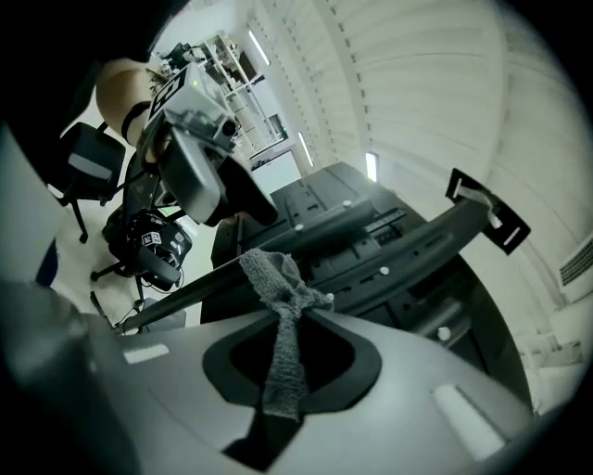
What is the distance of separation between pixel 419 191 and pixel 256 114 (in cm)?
470.1

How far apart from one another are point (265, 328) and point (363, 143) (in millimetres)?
2651

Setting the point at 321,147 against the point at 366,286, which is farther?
the point at 321,147

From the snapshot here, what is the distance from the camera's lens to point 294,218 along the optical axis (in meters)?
0.342

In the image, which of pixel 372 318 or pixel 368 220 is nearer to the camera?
pixel 372 318

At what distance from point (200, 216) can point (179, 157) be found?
0.139ft

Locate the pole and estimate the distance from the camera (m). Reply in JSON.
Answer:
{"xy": [193, 292], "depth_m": 0.259}

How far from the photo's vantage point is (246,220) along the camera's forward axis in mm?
607

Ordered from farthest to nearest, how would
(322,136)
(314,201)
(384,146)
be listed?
(322,136) → (384,146) → (314,201)

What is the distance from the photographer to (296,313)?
98 mm

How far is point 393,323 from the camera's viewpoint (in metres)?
0.145

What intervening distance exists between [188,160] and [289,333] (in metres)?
0.132

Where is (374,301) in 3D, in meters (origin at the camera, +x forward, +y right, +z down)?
(0.168, 0.106, 0.088)

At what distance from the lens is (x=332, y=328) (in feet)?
0.232

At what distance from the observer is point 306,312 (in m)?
0.096

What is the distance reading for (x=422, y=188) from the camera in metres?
1.347

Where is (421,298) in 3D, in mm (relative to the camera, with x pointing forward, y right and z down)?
(147, 172, 84)

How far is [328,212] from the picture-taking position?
238 millimetres

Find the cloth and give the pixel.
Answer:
(288,348)
